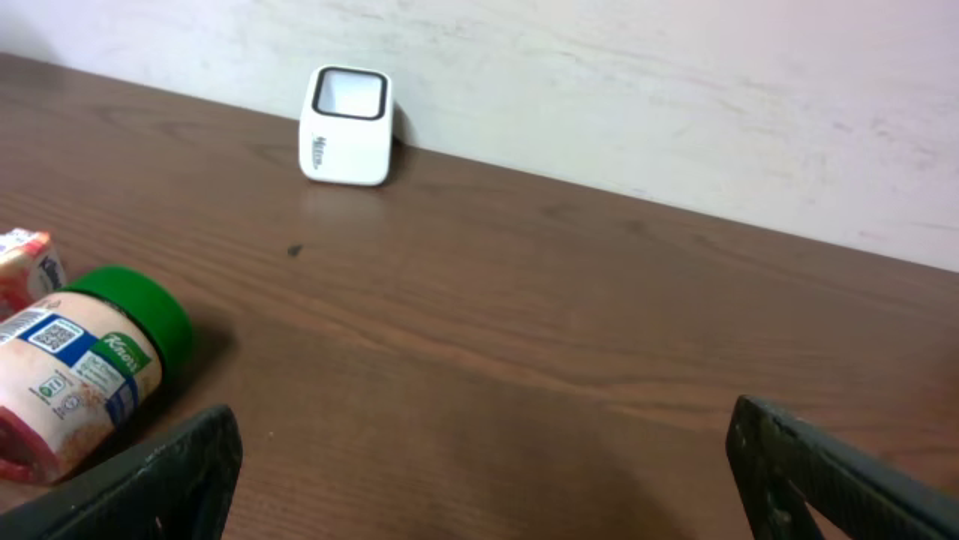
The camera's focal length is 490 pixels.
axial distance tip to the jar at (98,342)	10.6 cm
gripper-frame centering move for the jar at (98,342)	Left: 16.6 cm and down: 4.7 cm
